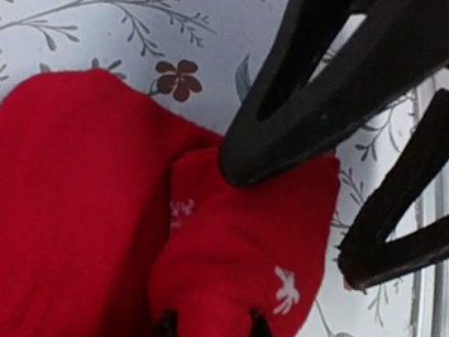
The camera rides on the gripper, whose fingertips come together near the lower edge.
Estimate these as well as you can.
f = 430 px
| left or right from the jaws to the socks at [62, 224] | left |
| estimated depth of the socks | 4 inches |
